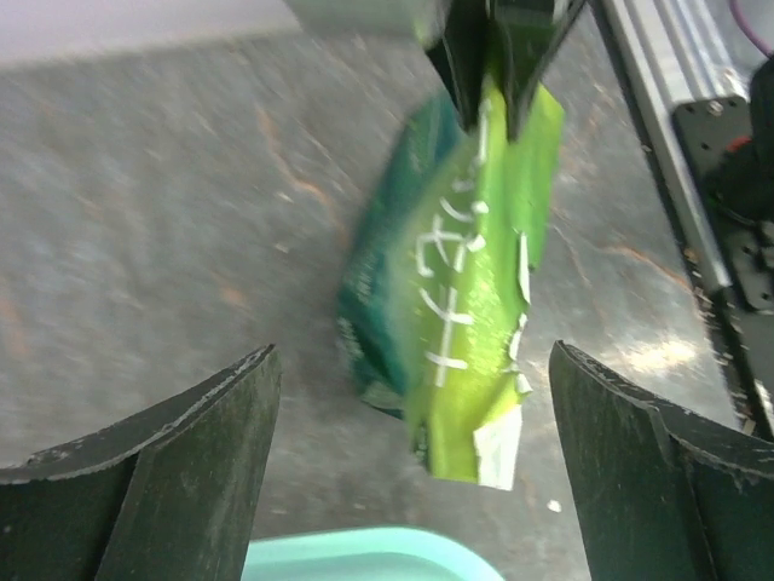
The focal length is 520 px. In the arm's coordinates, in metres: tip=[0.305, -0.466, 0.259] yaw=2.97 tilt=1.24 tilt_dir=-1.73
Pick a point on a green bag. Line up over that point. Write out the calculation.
Green bag: at (450, 236)
Spot straight below the gripper: (422, 400)
Error right in the picture ≈ 0.013 m
Error up in the picture ≈ 0.069 m
Picture right, in the arm's axes = (cos(yaw), sin(yaw)) = (cos(2.97), sin(2.97)) = (-0.985, 0.171)
Picture up, in the arm's axes = (-sin(yaw), cos(yaw)) = (-0.171, -0.985)
Move = error right × picture right + error up × picture up = 0.013 × (-0.985, 0.171) + 0.069 × (-0.171, -0.985) = (-0.025, -0.066) m
Goal = tip + move = (0.305, -0.466) + (-0.025, -0.066) = (0.280, -0.532) m
Distance to move = √((-0.025)² + (-0.066)²) = 0.071 m
Lined up before moving (within 0.02 m)? 0.071 ≥ 0.02, so no
